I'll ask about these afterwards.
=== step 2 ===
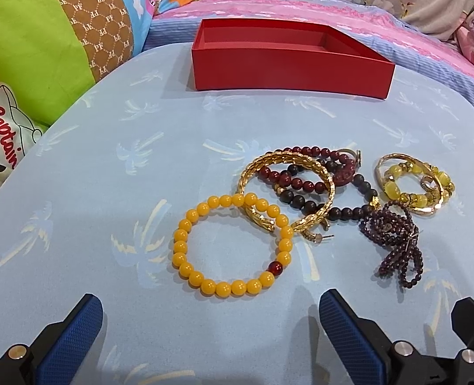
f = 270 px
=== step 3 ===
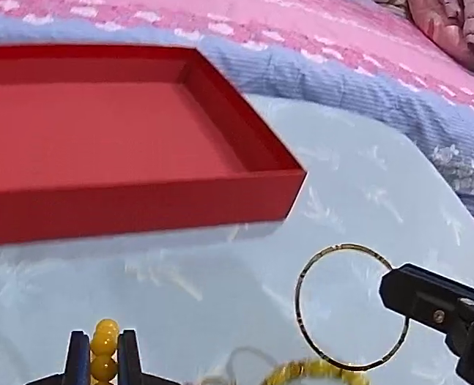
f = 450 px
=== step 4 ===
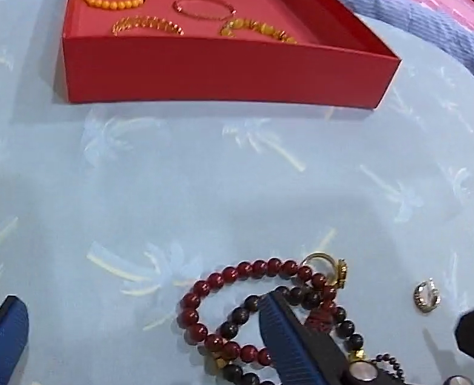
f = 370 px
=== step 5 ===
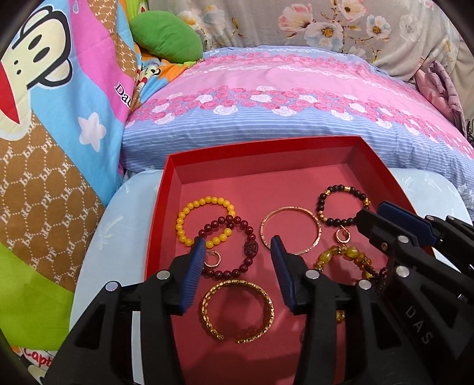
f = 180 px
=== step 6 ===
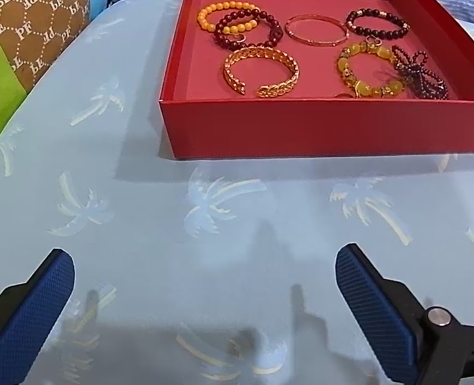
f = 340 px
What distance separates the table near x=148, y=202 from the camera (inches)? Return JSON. {"estimate_in": 7.6}
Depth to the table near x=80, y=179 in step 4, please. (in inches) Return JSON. {"estimate_in": 7.1}
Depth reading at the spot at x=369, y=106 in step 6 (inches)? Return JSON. {"estimate_in": 6.6}
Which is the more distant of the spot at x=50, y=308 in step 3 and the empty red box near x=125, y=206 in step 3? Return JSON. {"estimate": "empty red box near x=125, y=206 in step 3"}
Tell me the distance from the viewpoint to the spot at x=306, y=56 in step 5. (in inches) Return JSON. {"estimate_in": 23.8}
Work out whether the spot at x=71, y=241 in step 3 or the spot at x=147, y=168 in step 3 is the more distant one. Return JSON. {"estimate": "spot at x=147, y=168 in step 3"}
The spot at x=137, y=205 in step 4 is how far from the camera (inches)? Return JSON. {"estimate_in": 7.1}
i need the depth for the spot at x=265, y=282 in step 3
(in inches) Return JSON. {"estimate_in": 12.4}
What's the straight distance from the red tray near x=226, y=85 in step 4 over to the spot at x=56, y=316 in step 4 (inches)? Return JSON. {"estimate_in": 6.8}
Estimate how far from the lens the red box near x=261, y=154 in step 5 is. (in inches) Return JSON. {"estimate_in": 8.0}
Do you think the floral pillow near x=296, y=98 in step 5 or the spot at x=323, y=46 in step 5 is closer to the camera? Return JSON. {"estimate": "floral pillow near x=296, y=98 in step 5"}
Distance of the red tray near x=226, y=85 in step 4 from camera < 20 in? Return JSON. {"estimate": true}
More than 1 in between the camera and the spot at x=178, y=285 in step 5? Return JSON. {"estimate": true}
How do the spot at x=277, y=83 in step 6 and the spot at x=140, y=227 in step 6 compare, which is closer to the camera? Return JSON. {"estimate": "spot at x=140, y=227 in step 6"}
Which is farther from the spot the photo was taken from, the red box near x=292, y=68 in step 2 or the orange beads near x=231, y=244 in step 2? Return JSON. {"estimate": "red box"}
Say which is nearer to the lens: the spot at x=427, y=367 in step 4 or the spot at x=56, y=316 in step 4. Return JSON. {"estimate": "spot at x=56, y=316 in step 4"}
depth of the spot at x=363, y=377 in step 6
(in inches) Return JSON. {"estimate_in": 5.4}
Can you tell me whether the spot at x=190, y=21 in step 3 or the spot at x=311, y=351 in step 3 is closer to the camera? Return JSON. {"estimate": "spot at x=311, y=351 in step 3"}
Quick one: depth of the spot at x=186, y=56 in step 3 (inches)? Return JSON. {"estimate_in": 19.8}
